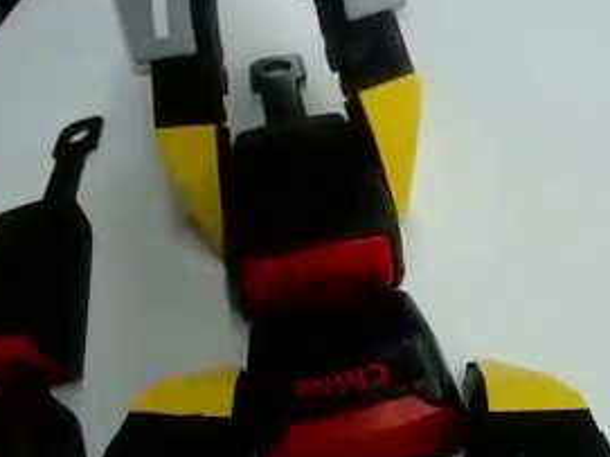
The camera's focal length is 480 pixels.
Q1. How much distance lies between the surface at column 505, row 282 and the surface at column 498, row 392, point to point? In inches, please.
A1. About 2.4in apart.

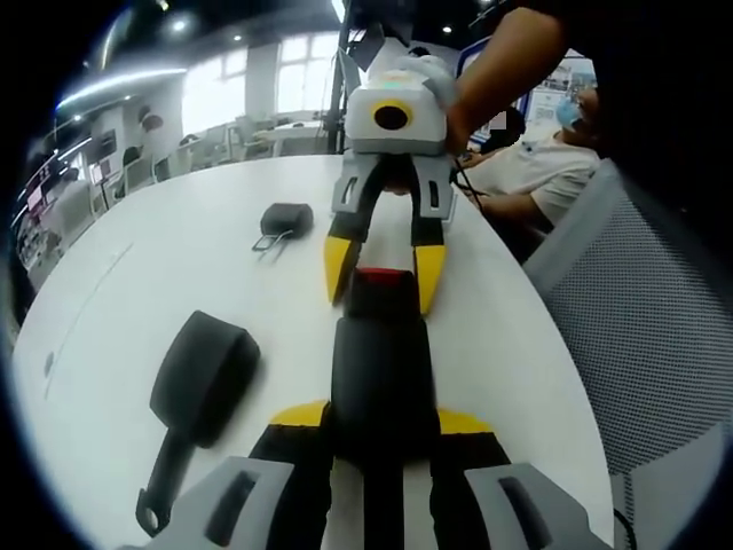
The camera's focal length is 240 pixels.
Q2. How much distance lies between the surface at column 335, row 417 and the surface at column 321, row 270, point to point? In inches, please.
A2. About 5.7in apart.

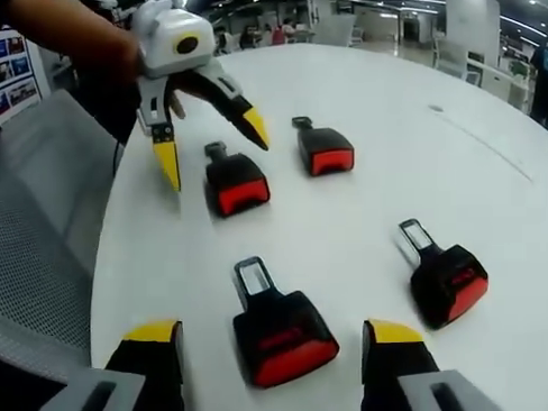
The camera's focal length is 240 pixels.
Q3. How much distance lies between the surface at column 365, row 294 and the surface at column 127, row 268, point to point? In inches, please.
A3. About 8.0in apart.

